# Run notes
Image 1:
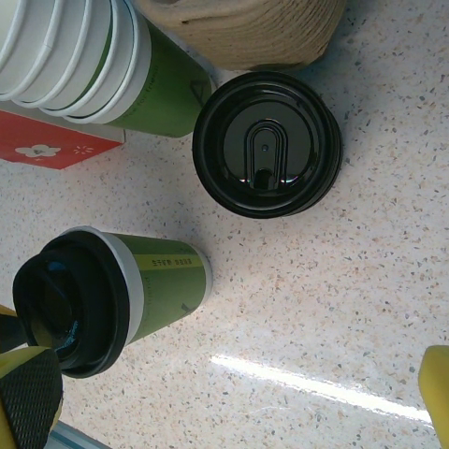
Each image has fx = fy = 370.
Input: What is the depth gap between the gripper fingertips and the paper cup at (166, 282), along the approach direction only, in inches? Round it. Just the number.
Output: 6
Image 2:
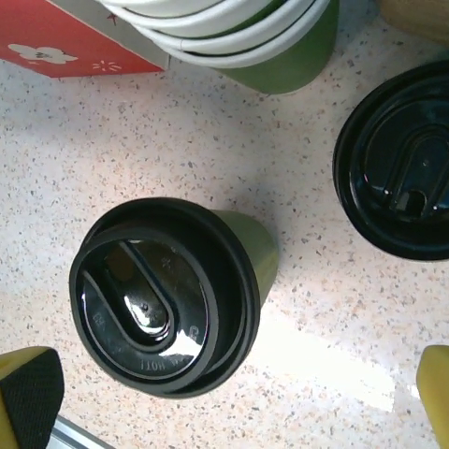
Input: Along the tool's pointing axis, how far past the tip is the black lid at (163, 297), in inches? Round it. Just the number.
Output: 2
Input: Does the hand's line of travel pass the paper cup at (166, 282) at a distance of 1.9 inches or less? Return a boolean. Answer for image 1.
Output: False
